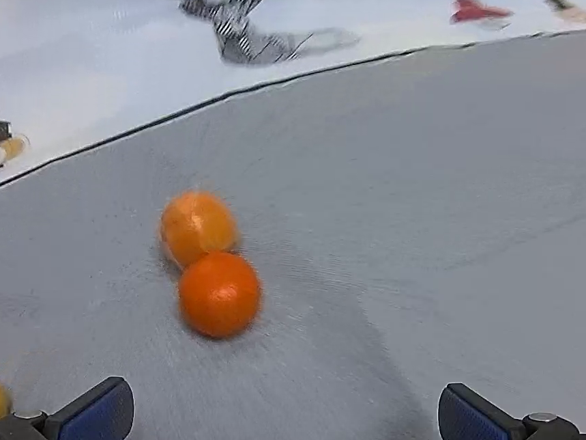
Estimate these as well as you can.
**What does the deeper orange fruit at pixel (x=217, y=287) measure across?**
Approx. 36 mm.

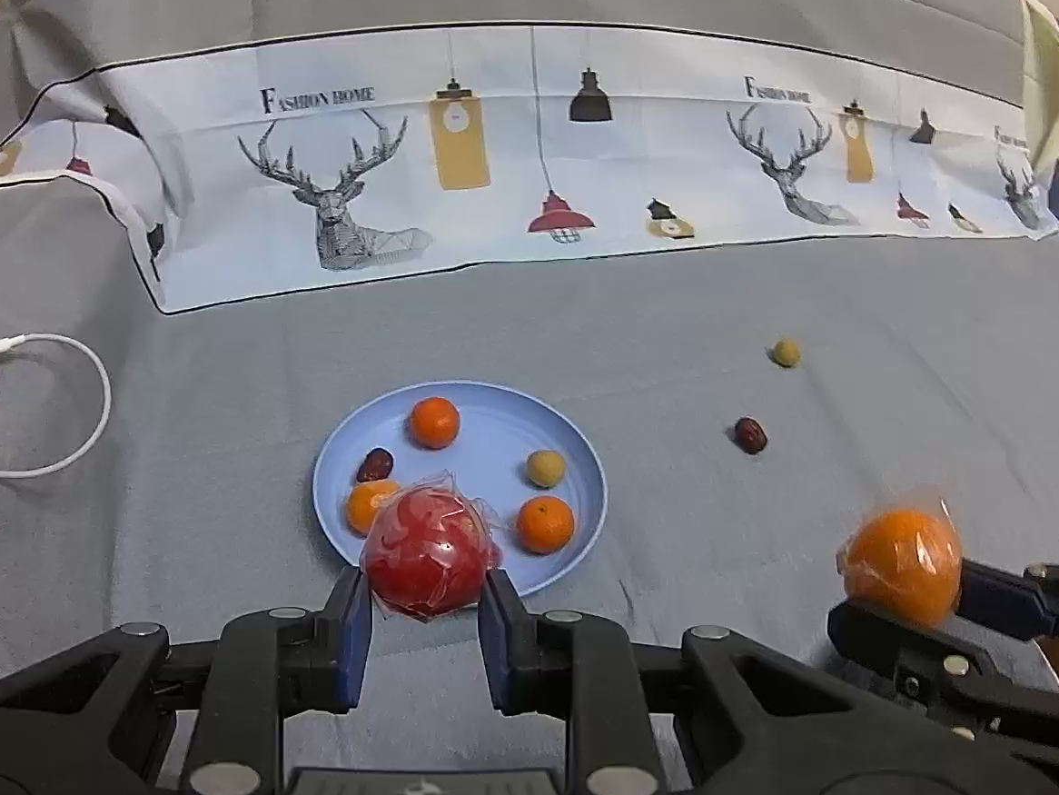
**What does the orange fruit at pixel (x=546, y=521) measure across?**
Approx. 37 mm.

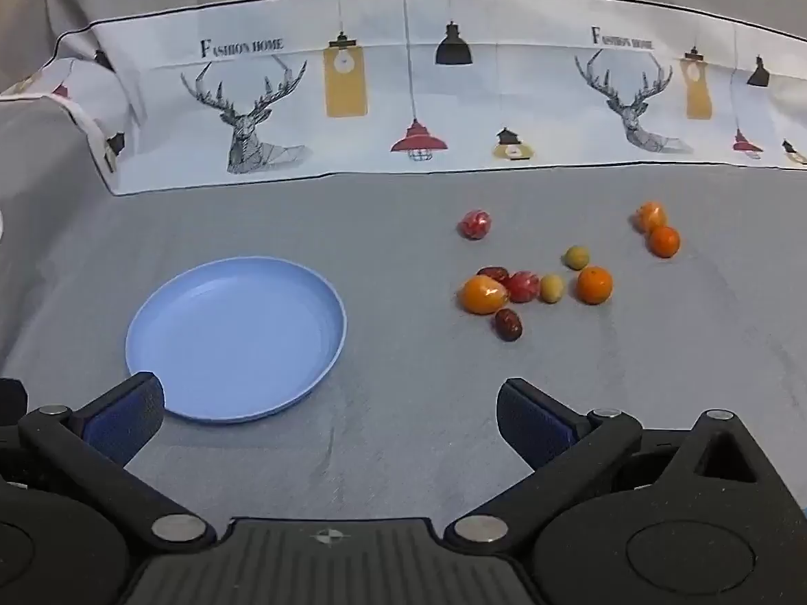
**What does the blue plate measure across?**
Approx. 199 mm.

